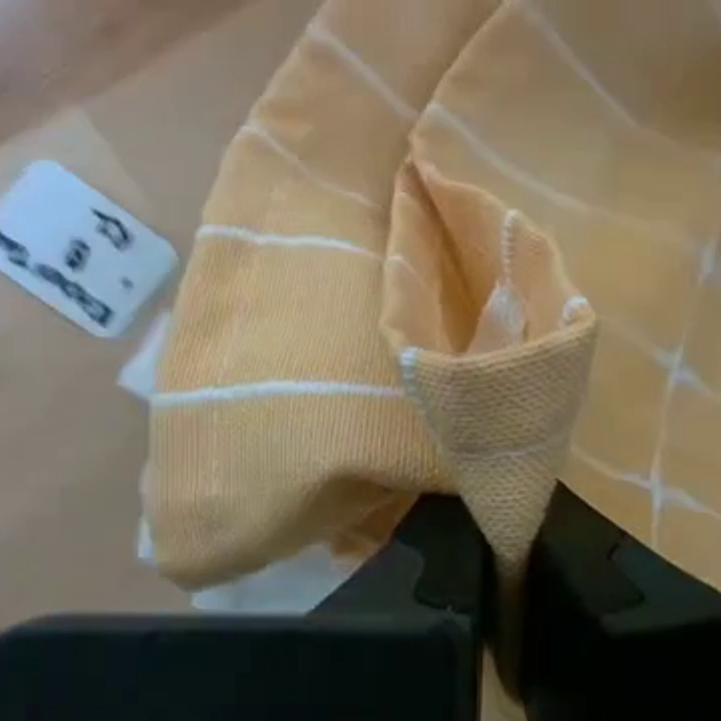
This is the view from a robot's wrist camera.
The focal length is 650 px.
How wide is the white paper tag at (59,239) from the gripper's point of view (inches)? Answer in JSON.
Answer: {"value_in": 1.4}
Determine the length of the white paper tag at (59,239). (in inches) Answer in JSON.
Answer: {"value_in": 2.0}
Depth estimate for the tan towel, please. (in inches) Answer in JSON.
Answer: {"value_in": 8.1}
